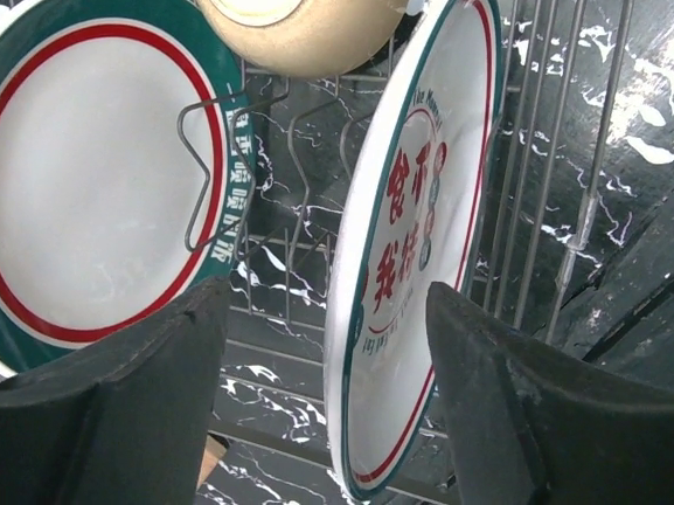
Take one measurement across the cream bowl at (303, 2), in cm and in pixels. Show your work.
Physical span ≈ 9.7 cm
Opposite edges: (202, 11), (403, 11)
Span in the image = 403 - 202 = 201 px
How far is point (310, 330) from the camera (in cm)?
38.4
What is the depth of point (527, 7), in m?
0.261
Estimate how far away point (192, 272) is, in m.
0.317
